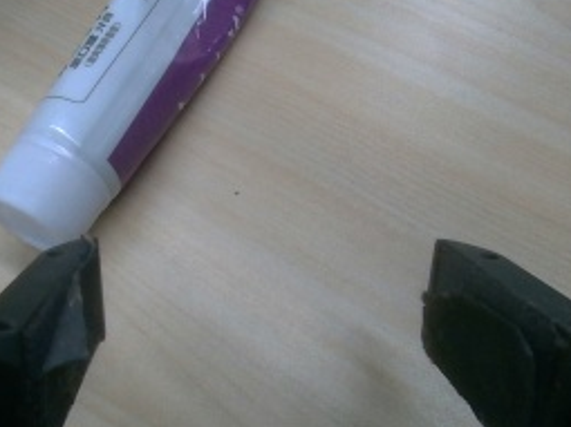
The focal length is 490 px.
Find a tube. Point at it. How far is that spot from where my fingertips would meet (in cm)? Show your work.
Where the fingertips would meet: pixel (257, 262), depth ~ 11.2 cm
Tube: pixel (162, 34), depth ~ 14.2 cm
Ahead = object depth - fingertip depth = 14.2 - 11.2 = 3.0 cm
Right of the fingertips ~ -2.5 cm
Down from the fingertips ~ -6.5 cm
Total distance = sqrt(ahead**2 + right**2 + down**2) = sqrt(3.0**2 + (-2.5)**2 + (-6.5)**2) = 7.6 cm
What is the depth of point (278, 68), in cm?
17.0
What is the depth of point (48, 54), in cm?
17.6
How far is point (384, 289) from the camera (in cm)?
13.3
